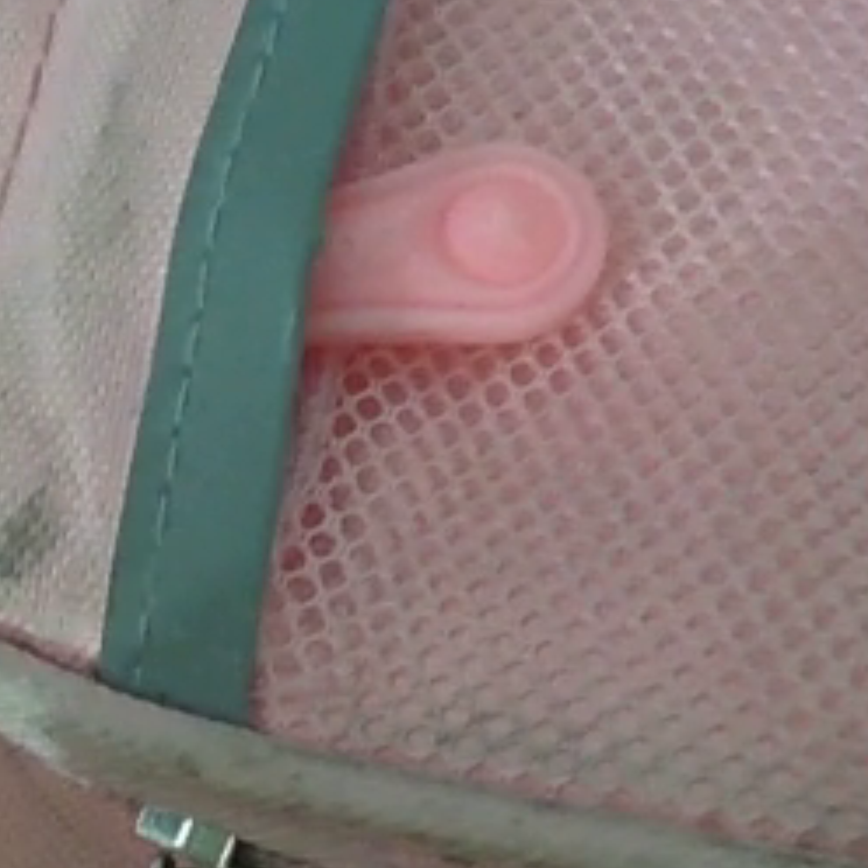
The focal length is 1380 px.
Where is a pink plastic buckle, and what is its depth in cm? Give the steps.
Pixel: (481, 243)
Edges: (323, 245), (603, 245)
Size in pixels = 603 - 323 = 280 px
Real size ≈ 1.7 cm
Distance = focal length · real size / size in pixels = 1380 · 1.7 / 280 = 8.4 cm
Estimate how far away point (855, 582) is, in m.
0.08
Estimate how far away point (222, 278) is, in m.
0.09
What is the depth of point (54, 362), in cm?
9.3
